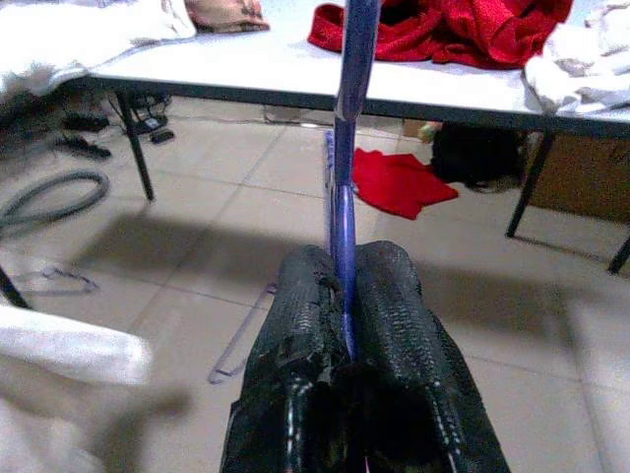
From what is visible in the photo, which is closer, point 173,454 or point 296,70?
point 296,70

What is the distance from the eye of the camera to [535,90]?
0.402m

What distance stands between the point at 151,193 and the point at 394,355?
1544 mm

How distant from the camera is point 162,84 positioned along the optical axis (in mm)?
456

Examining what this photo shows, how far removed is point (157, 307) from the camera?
1099 millimetres

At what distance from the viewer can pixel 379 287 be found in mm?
74

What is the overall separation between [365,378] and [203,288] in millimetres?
1150

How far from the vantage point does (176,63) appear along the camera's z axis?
1.629 feet

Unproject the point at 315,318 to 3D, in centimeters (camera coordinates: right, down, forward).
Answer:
(0.0, 1.3, 6.4)

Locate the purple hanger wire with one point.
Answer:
[341, 212]

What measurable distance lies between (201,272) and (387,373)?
1.199 m

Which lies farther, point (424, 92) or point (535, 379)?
point (535, 379)

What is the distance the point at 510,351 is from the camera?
0.991 m

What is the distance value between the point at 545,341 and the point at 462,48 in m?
0.830

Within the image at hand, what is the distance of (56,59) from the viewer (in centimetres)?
46.2

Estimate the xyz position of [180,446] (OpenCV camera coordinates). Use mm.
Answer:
(-274, 432, 817)

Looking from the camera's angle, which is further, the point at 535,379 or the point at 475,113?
the point at 535,379

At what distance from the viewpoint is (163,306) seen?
1102 mm
